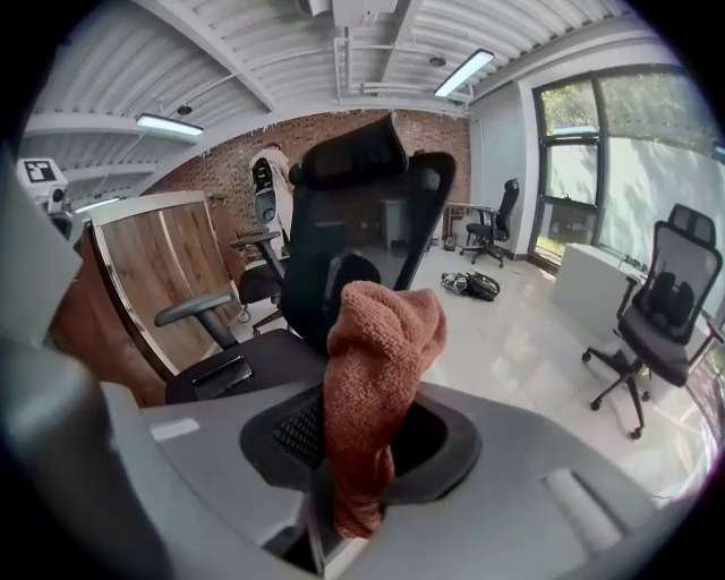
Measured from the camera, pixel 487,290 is 1.269 metres away.
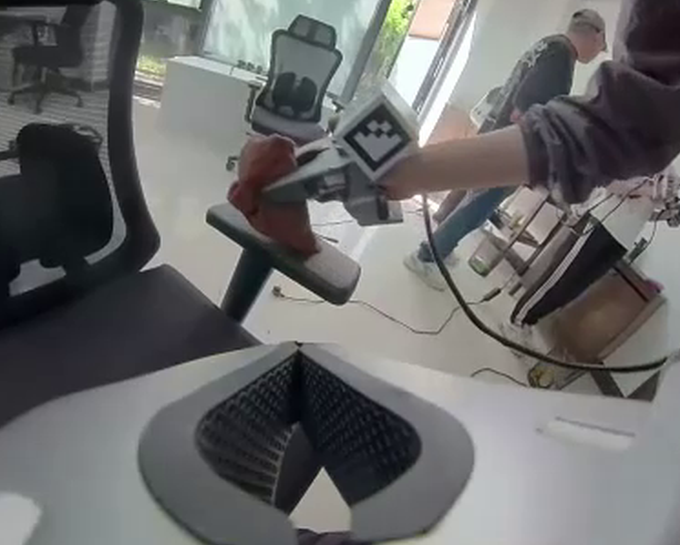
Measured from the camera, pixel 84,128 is 0.293 metres away.
